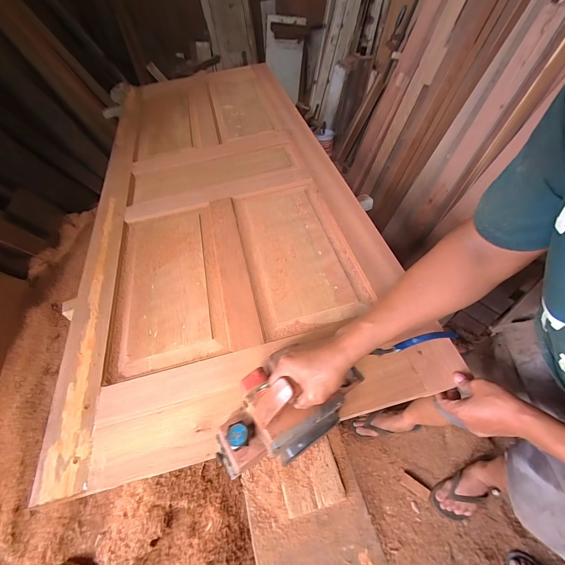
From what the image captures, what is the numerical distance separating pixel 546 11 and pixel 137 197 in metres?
1.311

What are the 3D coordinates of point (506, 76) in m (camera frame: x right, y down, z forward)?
(0.674, -0.618, 0.833)

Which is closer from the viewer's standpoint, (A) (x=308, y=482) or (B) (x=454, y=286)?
(B) (x=454, y=286)

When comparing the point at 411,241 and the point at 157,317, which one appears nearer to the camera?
the point at 157,317

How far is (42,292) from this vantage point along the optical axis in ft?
3.307

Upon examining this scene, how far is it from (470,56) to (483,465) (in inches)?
60.71

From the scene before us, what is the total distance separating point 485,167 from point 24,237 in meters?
1.855

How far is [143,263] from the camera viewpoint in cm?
77.9

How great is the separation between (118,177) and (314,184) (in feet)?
2.434

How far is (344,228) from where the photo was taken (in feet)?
2.563

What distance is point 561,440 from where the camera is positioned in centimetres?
36.0

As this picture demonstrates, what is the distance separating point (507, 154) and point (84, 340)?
56.30 inches

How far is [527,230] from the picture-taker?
0.298m

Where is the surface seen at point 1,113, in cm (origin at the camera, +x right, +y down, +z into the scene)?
(-122.4, -73.4, 120.8)

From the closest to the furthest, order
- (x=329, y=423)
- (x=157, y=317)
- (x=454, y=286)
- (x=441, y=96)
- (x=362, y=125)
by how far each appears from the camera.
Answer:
(x=454, y=286), (x=329, y=423), (x=157, y=317), (x=441, y=96), (x=362, y=125)

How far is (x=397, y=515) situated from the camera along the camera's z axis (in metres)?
0.977

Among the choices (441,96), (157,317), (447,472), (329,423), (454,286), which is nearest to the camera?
(454,286)

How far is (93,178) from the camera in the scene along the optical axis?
156.5cm

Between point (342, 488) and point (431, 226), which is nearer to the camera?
point (342, 488)

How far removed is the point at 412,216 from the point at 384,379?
91.0 centimetres

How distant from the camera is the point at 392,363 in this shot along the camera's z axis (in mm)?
553

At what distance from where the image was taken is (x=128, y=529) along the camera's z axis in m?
0.681

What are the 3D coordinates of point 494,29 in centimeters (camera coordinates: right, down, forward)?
(81.2, -97.0, 106.5)
